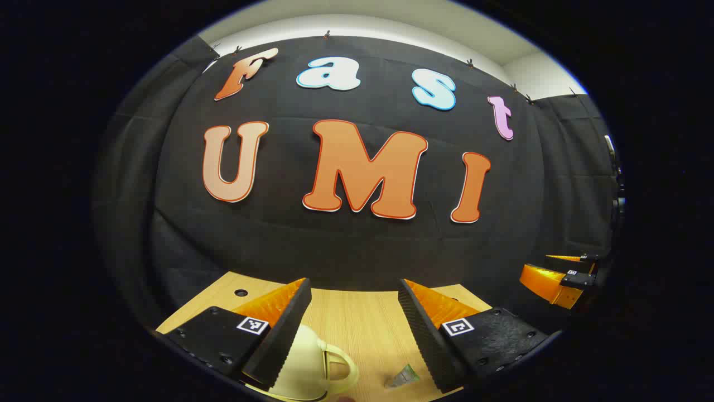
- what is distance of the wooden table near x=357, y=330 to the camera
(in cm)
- 38.2 centimeters
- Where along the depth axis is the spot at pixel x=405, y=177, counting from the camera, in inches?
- 20.1 inches
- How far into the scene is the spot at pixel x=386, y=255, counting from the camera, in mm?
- 568 millimeters
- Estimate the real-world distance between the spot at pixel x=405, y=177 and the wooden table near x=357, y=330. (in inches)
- 20.7 inches
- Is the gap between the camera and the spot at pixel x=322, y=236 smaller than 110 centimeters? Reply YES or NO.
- YES
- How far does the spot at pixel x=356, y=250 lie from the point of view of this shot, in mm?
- 561 millimeters
